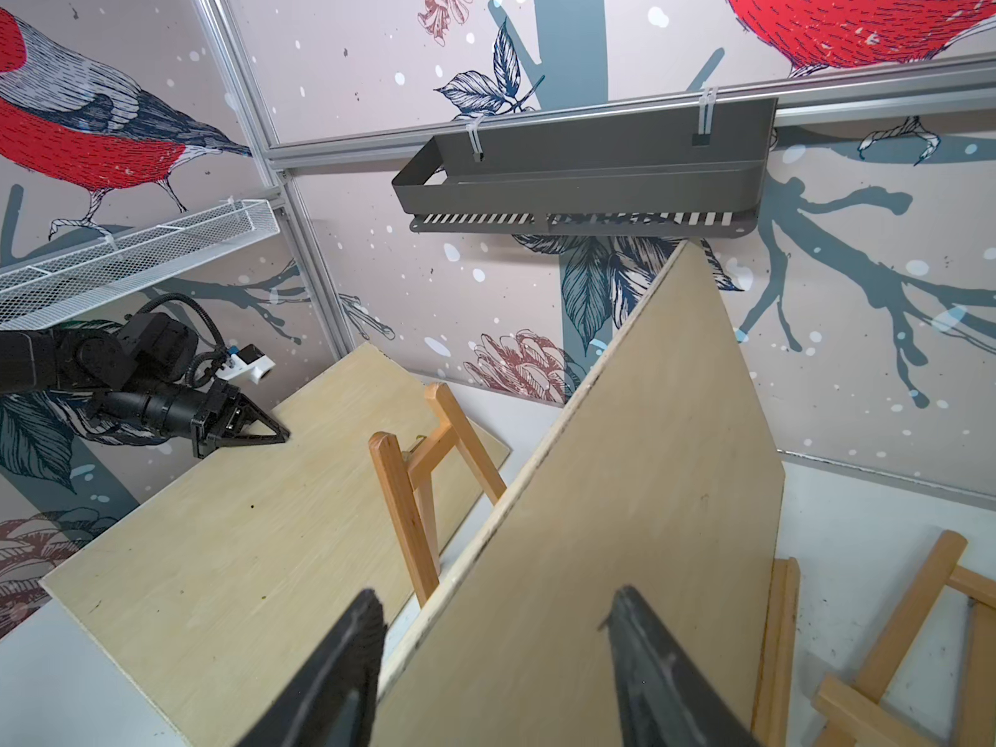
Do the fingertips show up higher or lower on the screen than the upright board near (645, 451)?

Lower

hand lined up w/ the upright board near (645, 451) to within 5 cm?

No

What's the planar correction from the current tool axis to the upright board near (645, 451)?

Right: 96 mm, down: 81 mm

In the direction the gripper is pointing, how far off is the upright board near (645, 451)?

About 163 mm

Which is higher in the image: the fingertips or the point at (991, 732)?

The fingertips

